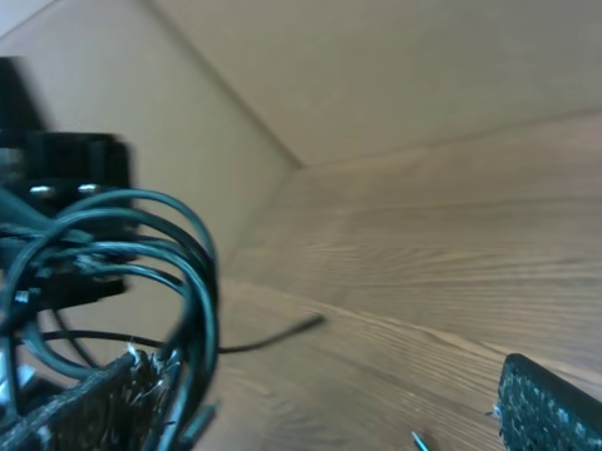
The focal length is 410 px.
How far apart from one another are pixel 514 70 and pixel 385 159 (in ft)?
1.105

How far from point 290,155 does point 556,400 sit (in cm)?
112.2

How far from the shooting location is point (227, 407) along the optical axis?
69.7 centimetres

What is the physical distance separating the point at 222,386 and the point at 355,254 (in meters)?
0.337

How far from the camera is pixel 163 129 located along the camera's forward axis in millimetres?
1016

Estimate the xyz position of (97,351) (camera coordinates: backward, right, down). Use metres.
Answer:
(-0.927, -0.444, 0.276)

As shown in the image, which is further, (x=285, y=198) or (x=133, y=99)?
(x=285, y=198)

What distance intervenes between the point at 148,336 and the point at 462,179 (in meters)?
0.781

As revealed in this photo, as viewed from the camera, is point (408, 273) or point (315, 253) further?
point (315, 253)

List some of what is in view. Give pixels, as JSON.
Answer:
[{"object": "cables", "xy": [188, 268]}]

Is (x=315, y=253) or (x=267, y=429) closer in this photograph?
(x=267, y=429)

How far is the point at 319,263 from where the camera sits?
78.7 cm

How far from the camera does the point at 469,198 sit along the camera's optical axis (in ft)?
1.979

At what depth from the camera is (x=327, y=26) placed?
0.706 metres

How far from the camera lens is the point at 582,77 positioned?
51.6cm

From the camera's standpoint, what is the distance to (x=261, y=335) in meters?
0.766

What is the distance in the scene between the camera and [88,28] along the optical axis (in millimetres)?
934

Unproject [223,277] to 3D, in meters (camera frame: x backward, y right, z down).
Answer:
(-1.056, -0.193, 0.132)
